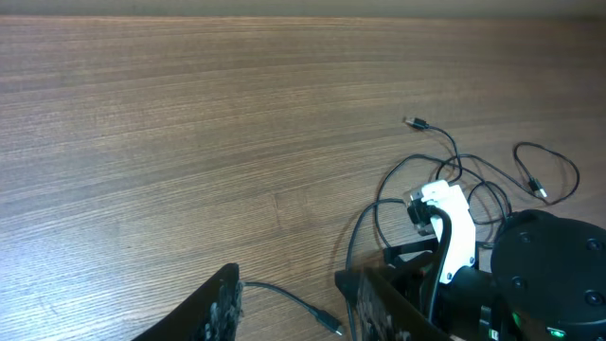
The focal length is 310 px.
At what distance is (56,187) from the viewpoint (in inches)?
12.10

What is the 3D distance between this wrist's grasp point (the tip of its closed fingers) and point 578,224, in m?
0.154

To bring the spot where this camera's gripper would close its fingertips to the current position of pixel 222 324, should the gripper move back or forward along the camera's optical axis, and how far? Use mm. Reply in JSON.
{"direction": "back", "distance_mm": 19}

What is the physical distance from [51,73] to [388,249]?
1.456ft

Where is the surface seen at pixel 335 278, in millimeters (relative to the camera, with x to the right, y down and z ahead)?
(34, 115, 328)

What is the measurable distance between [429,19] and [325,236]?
0.467 m

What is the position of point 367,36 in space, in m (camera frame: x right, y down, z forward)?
(0.107, -0.224, 0.508)

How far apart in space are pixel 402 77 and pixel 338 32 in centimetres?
12.6

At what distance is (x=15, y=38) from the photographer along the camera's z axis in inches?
14.09

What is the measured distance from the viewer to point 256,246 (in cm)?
33.3

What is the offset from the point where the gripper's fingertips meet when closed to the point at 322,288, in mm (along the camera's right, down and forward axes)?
(22, 94, 238)

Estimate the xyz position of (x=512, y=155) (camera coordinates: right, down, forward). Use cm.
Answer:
(33.4, -2.4, 48.6)

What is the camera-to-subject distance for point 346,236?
363 millimetres

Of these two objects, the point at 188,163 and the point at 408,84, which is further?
the point at 408,84

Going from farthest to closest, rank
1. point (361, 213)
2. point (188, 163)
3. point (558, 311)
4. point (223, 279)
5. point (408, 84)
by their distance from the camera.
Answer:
point (408, 84) → point (361, 213) → point (188, 163) → point (558, 311) → point (223, 279)

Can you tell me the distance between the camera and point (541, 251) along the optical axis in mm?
156

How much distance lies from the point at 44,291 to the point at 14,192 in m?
0.103

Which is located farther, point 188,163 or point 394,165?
point 394,165

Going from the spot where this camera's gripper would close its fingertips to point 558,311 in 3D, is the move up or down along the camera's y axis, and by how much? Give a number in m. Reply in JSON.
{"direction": "down", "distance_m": 0.030}

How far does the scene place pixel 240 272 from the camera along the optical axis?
31.9cm

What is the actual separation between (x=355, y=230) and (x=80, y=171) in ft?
1.009

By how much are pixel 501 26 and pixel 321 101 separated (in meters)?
0.469

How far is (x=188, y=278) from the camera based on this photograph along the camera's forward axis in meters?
0.305

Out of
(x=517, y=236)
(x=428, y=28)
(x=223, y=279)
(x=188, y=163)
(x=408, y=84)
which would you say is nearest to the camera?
(x=223, y=279)

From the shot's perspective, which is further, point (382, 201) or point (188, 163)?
point (382, 201)

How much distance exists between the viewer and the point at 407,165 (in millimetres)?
427

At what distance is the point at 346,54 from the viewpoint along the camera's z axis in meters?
0.479
